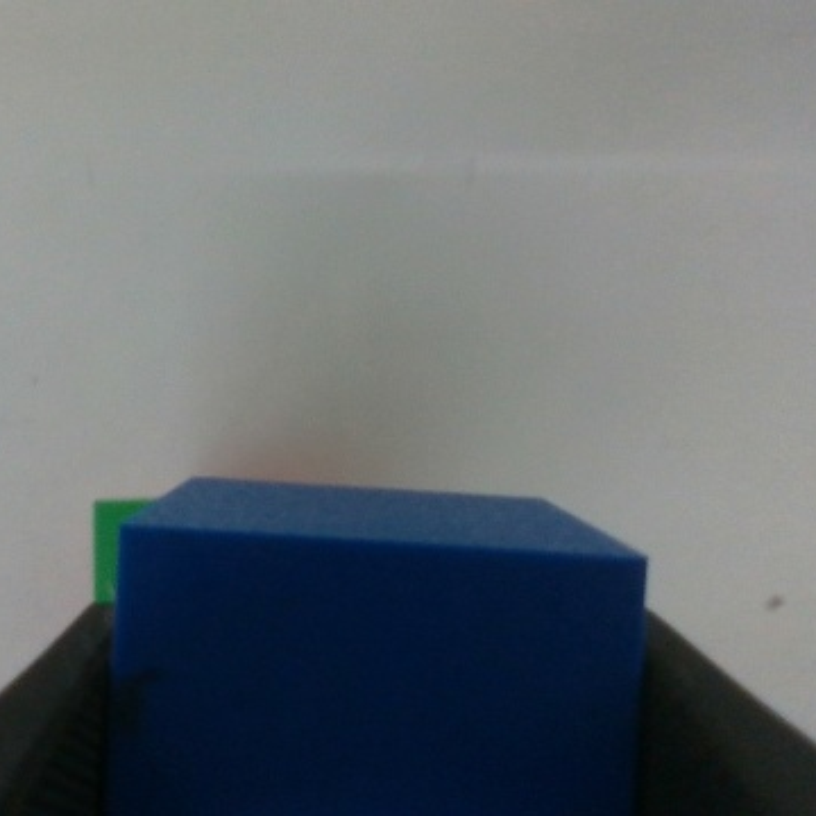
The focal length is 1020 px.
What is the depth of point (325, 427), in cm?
30.1
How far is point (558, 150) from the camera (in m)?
0.312
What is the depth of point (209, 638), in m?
0.100
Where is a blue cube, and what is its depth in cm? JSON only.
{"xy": [379, 653], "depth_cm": 10.0}
